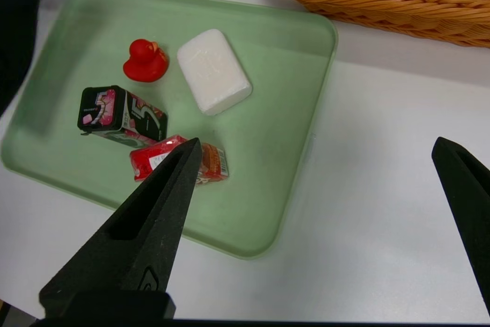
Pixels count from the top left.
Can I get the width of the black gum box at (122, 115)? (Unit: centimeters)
Approximately 5.2 cm.
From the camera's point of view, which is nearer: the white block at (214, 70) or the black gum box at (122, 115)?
The black gum box.
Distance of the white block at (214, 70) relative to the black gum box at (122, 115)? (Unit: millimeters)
Approximately 102 mm.
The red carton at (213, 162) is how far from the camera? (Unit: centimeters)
Approximately 28.9 cm.
